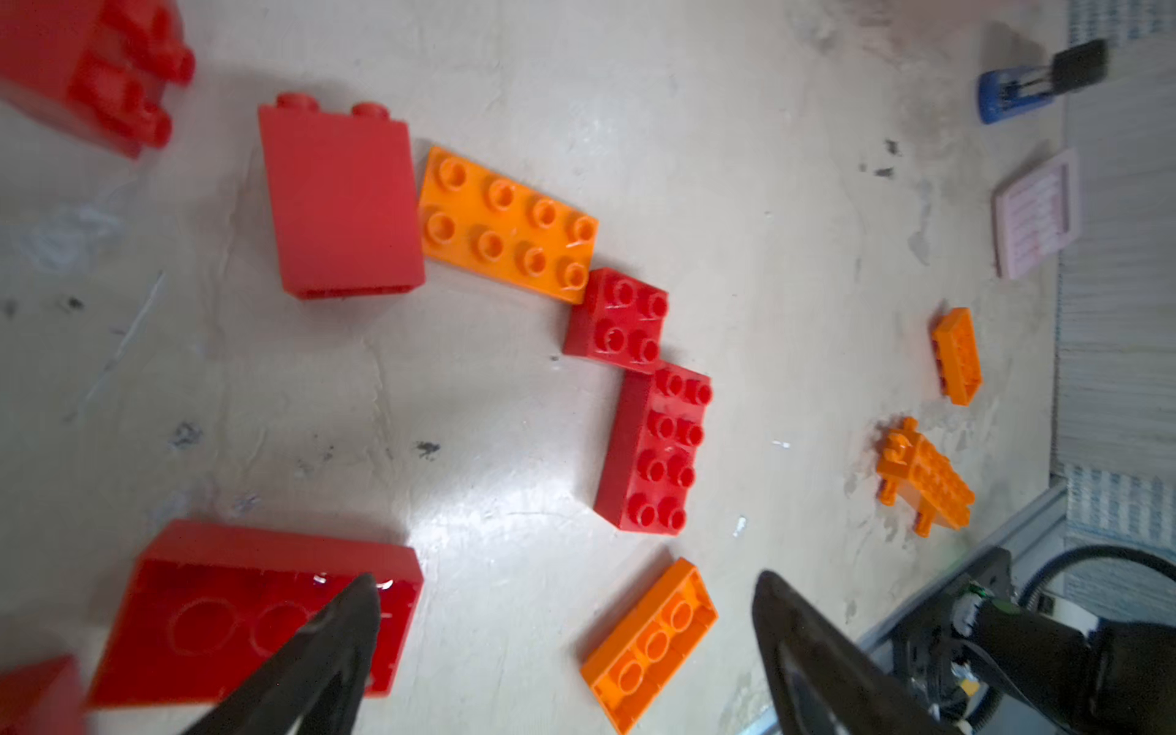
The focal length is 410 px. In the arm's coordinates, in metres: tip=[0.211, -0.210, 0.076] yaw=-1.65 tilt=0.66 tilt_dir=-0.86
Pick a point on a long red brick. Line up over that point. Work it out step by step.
Long red brick: pixel (659, 446)
Spot straight below the gripper: (477, 501)
Offset right in the image ≈ 0.068 m
Offset up in the image ≈ 0.014 m
Image right, in the arm's axes = (cos(yaw), sin(yaw)) = (cos(-1.65), sin(-1.65)) = (-0.079, -0.997)
Image up, in the arm's axes = (-sin(yaw), cos(yaw)) = (0.997, -0.079)
Move = offset right × image right + offset up × image up = 0.068 × (-0.079, -0.997) + 0.014 × (0.997, -0.079) = (0.009, -0.069) m
New position = tip + move = (0.211, -0.210) + (0.009, -0.069) = (0.220, -0.279) m
Length of the move = √(0.009² + (-0.069)²) = 0.070 m
Lined up before the move (within 0.02 m)? 0.070 ≥ 0.02, so no
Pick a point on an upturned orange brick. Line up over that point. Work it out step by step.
Upturned orange brick: pixel (650, 642)
Spot straight below the gripper: (477, 501)
Offset right in the image ≈ 0.071 m
Offset up in the image ≈ -0.067 m
Image right, in the arm's axes = (cos(yaw), sin(yaw)) = (cos(-1.65), sin(-1.65)) = (-0.079, -0.997)
Image up, in the arm's axes = (-sin(yaw), cos(yaw)) = (0.997, -0.079)
Move = offset right × image right + offset up × image up = 0.071 × (-0.079, -0.997) + (-0.067) × (0.997, -0.079) = (-0.072, -0.065) m
New position = tip + move = (0.211, -0.210) + (-0.072, -0.065) = (0.139, -0.275) m
Length of the move = √((-0.072)² + (-0.065)²) = 0.097 m
Lined up before the move (within 0.02 m)? 0.097 ≥ 0.02, so no
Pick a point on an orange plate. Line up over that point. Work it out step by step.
Orange plate: pixel (509, 225)
Spot straight below the gripper: (477, 501)
Offset right in the image ≈ 0.008 m
Offset up in the image ≈ 0.091 m
Image right, in the arm's axes = (cos(yaw), sin(yaw)) = (cos(-1.65), sin(-1.65)) = (-0.079, -0.997)
Image up, in the arm's axes = (-sin(yaw), cos(yaw)) = (0.997, -0.079)
Move = offset right × image right + offset up × image up = 0.008 × (-0.079, -0.997) + 0.091 × (0.997, -0.079) = (0.090, -0.015) m
New position = tip + move = (0.211, -0.210) + (0.090, -0.015) = (0.301, -0.225) m
Length of the move = √(0.090² + (-0.015)²) = 0.091 m
Lined up before the move (within 0.02 m)? 0.091 ≥ 0.02, so no
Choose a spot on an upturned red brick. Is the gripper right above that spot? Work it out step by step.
Upturned red brick: pixel (255, 611)
Spot straight below the gripper: (477, 501)
Offset right in the image ≈ -0.062 m
Offset up in the image ≈ -0.009 m
Image right, in the arm's axes = (cos(yaw), sin(yaw)) = (cos(-1.65), sin(-1.65)) = (-0.079, -0.997)
Image up, in the arm's axes = (-sin(yaw), cos(yaw)) = (0.997, -0.079)
Move = offset right × image right + offset up × image up = -0.062 × (-0.079, -0.997) + (-0.009) × (0.997, -0.079) = (-0.004, 0.063) m
New position = tip + move = (0.211, -0.210) + (-0.004, 0.063) = (0.207, -0.147) m
Length of the move = √((-0.004)² + 0.063²) = 0.063 m
Lined up (within 0.02 m)? 0.063 ≥ 0.02, so no
